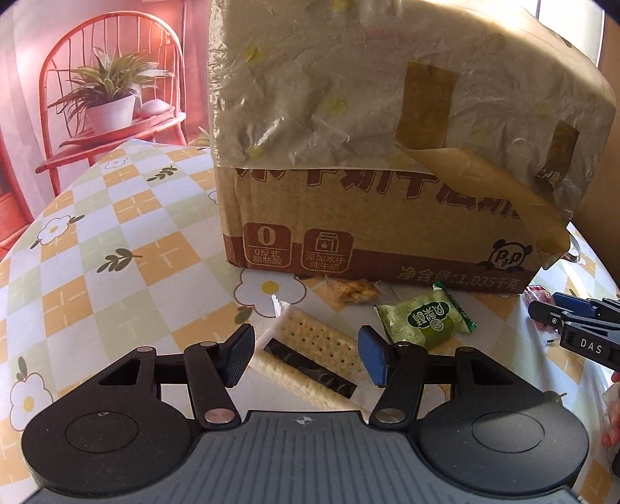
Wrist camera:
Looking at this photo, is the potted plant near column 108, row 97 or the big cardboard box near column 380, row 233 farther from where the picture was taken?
The more distant is the potted plant.
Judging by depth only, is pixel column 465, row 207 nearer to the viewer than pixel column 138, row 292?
yes
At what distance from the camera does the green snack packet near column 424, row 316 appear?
Roughly 201 mm.
